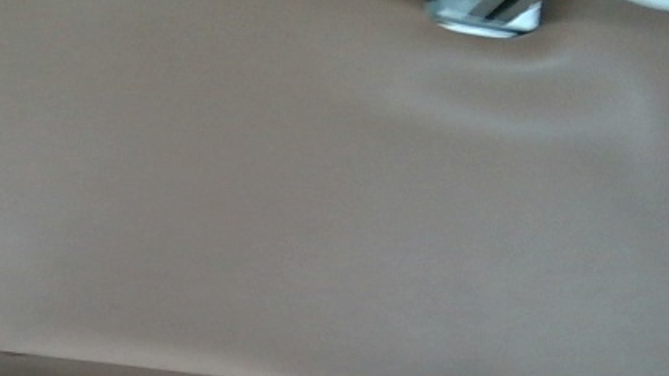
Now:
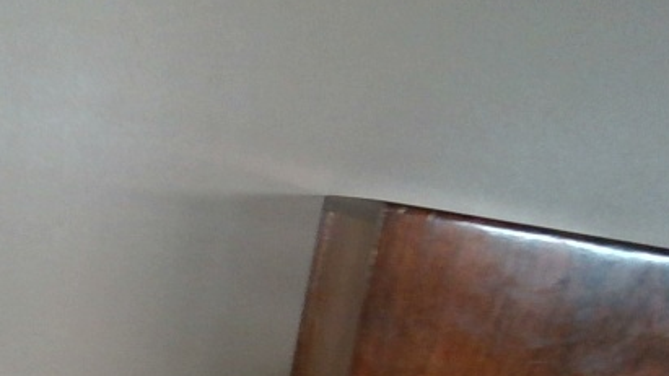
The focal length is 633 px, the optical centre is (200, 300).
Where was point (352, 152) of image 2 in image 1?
[18, 302]
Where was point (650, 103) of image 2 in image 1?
[317, 242]
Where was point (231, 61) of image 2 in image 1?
out of view
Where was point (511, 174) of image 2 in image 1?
[189, 319]
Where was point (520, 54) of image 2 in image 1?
[183, 198]
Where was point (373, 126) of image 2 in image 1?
[39, 274]
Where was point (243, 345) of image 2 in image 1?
out of view
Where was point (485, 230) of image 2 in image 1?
out of view
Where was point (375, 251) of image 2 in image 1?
out of view
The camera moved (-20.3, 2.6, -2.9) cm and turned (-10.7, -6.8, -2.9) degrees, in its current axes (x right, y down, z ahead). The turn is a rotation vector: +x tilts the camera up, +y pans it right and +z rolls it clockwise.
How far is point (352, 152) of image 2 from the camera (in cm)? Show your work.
Same point in image 1: (18, 302)
Lens distortion: small
Corrected for the turn = (18, 302) rotated by (10.7, 6.8, 2.9) degrees = (98, 177)
Disparity in x = 98 - 352 = -254 px
Pixels from centre = 98 - 200 = -102 px
Depth = (focal length * move right - pixels from centre * move ahead) / disparity = (633 * (-20.3) - (-102) * (-2.9)) / (-254) = (-12849.9 - 295.8) / (-254) = -13145.7 / (-254) = 51.8 cm
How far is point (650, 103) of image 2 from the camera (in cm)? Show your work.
Same point in image 1: (317, 242)
Lens distortion: small
Corrected for the turn = (317, 242) rotated by (10.7, 6.8, 2.9) degrees = (409, 124)
Disparity in x = 409 - 650 = -241 px
Pixels from centre = 409 - 200 = 209 px
Depth = (focal length * move right - pixels from centre * move ahead) / disparity = (633 * (-20.3) - 209 * (-2.9)) / (-241) = (-12849.9 - (-606.1)) / (-241) = -12243.8 / (-241) = 50.8 cm
